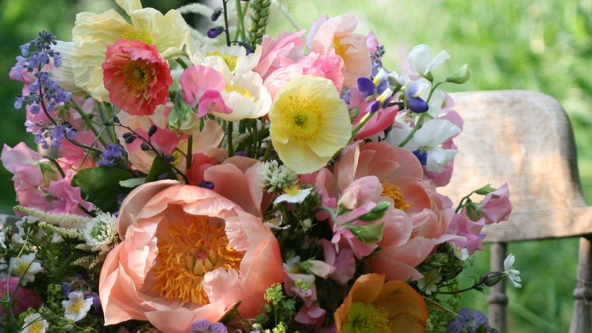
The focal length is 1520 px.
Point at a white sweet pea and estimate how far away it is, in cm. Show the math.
Position in the image: (427, 141)
Edge pixels: (388, 132), (456, 150)
Size in the image = sqrt((456 - 388)**2 + (150 - 132)**2) = 70 px
True size ~ 5.1 cm
Depth = focal length * true size / size in the image = 1520 * 5.1 / 70 = 110.7 cm
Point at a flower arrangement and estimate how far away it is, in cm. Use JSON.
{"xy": [228, 224], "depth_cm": 99.5}
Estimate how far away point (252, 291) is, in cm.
100.3
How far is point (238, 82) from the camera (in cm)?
102.8
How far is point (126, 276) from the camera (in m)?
0.997
